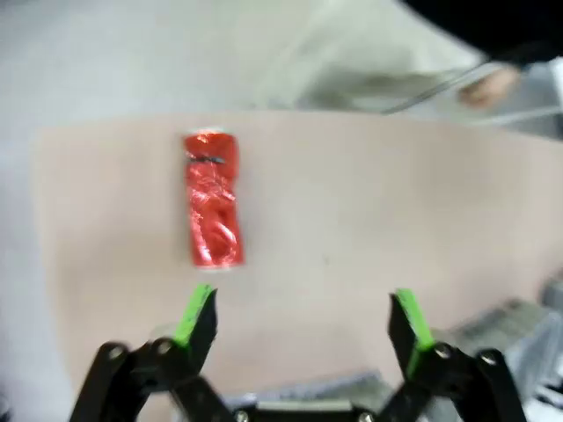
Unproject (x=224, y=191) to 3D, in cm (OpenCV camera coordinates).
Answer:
(-5.2, -2.2, 29.0)

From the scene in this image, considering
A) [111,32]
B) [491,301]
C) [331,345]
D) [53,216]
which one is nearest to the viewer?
[53,216]

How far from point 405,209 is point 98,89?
3.570 ft

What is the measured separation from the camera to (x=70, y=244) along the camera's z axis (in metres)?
0.284

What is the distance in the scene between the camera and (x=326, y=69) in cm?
53.8

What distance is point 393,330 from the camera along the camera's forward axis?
0.126 m

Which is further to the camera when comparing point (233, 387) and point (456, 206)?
point (456, 206)

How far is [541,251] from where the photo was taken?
52.8cm

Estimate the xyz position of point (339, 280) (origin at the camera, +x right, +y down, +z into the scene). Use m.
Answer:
(0.069, 0.078, 0.374)

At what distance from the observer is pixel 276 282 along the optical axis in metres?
0.351

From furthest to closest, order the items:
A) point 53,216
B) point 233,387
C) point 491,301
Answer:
point 491,301 > point 233,387 > point 53,216

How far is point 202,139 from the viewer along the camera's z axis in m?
0.282

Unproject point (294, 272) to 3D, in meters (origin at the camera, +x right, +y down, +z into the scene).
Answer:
(0.014, 0.064, 0.357)

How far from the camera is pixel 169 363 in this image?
0.089 meters

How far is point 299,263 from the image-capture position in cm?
35.9

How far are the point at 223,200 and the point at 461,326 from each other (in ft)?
1.411

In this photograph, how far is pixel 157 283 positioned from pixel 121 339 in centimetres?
7.8

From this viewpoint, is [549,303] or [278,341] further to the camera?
[549,303]

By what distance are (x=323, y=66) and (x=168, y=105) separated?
70.3 cm

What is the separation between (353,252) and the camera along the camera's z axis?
38.0 centimetres

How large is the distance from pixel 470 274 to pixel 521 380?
0.304 m

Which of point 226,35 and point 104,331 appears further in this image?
point 226,35

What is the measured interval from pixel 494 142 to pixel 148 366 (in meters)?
0.599
